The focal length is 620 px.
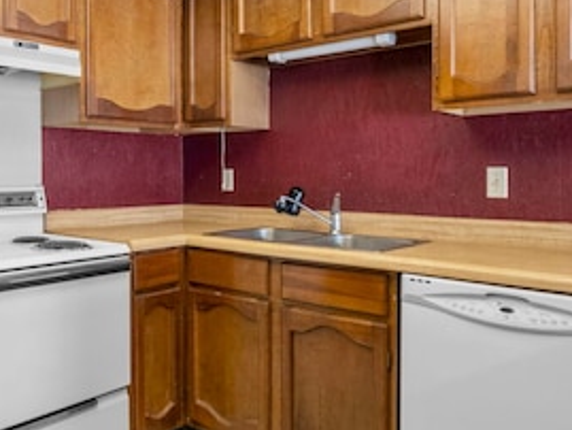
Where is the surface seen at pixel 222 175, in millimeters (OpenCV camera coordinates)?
(-359, -216, 3343)

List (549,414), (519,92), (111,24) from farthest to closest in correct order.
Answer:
(111,24) → (519,92) → (549,414)

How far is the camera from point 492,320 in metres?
1.95

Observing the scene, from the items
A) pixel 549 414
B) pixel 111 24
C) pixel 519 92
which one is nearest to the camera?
pixel 549 414

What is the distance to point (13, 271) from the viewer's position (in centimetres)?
194

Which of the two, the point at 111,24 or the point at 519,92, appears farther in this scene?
the point at 111,24

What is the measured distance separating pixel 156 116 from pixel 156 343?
1.10 metres

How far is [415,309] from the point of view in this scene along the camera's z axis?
2.08 m

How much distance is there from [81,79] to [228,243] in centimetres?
97

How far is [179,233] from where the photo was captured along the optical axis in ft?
9.04

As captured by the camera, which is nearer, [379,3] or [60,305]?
[60,305]

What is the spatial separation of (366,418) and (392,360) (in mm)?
237

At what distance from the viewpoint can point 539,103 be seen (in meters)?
2.24

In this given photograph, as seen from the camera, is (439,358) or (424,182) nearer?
(439,358)

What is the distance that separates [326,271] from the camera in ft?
7.39

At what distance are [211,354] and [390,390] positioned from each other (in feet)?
2.58

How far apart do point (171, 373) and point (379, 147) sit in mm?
1331

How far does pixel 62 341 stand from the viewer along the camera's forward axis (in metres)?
2.11

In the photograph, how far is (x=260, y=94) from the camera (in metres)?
3.11

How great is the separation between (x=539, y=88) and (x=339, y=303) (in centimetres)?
96

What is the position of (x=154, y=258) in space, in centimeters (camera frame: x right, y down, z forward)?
(-55, 18, 252)

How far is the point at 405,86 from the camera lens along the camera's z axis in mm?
2768

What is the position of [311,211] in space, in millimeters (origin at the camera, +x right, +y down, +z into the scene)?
(94, -20, 2874)
